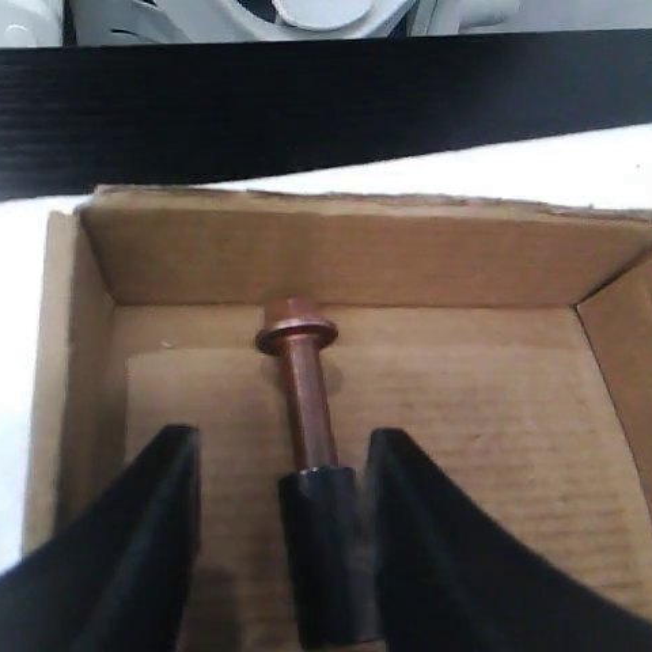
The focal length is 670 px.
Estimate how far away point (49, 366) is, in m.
0.119
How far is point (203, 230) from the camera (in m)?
0.148
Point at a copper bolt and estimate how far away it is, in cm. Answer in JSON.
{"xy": [295, 332], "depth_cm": 16.3}
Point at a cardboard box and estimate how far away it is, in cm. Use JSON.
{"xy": [530, 336], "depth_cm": 18.9}
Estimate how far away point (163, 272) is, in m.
0.158
